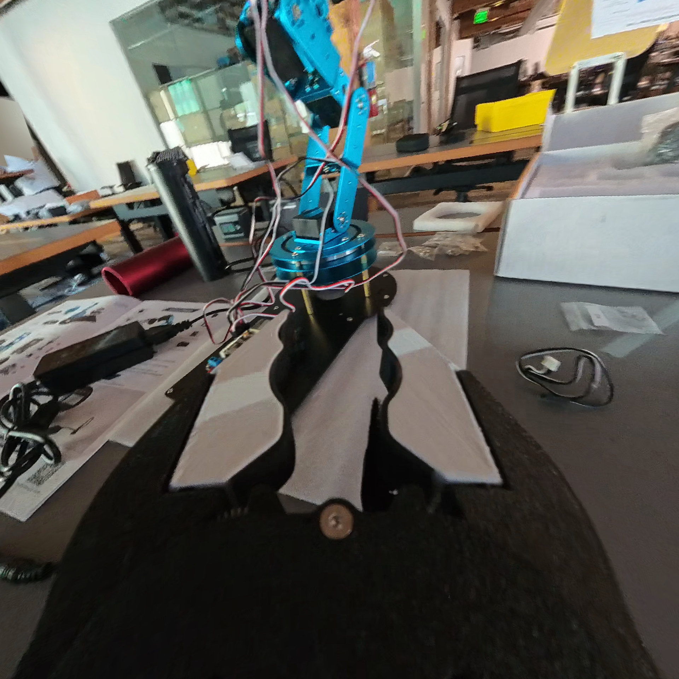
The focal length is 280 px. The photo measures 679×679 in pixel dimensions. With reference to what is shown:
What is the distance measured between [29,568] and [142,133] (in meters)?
6.226

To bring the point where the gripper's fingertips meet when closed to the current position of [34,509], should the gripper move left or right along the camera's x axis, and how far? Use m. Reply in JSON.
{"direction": "left", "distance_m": 0.218}

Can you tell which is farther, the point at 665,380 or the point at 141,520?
the point at 665,380

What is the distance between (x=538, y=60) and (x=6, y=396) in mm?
7543

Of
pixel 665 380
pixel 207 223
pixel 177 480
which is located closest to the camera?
pixel 177 480

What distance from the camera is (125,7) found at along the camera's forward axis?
3548 millimetres

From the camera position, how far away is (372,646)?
38 millimetres

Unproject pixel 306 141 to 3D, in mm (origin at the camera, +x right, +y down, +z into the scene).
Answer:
(-449, -2685, 3866)

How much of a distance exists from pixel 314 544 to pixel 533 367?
0.699 ft

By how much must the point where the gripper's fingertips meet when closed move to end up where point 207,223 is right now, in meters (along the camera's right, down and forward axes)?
(-0.215, -0.175, 0.313)

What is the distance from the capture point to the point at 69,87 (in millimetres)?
4386

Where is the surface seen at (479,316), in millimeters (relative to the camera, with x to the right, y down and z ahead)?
(142, -23, 288)

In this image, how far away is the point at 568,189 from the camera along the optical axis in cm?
34.5

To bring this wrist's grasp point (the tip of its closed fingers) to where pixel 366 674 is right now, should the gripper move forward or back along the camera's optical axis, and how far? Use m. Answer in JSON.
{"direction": "back", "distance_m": 0.116}

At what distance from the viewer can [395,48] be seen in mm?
3672

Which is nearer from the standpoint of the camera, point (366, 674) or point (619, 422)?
point (366, 674)

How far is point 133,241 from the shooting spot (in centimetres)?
252.2

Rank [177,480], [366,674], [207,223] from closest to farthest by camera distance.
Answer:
[366,674] < [177,480] < [207,223]

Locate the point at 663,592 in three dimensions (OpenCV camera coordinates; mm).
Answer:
(137, 107, 120)

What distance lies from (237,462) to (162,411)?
0.238 meters

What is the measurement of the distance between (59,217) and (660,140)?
3047 millimetres

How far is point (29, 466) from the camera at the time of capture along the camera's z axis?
8.43 inches

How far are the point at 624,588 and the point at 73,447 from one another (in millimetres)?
373

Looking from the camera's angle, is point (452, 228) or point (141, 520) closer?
point (141, 520)

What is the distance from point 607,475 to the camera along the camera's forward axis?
158 mm

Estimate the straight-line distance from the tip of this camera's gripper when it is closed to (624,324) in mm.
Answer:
262

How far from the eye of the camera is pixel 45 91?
178.63 inches
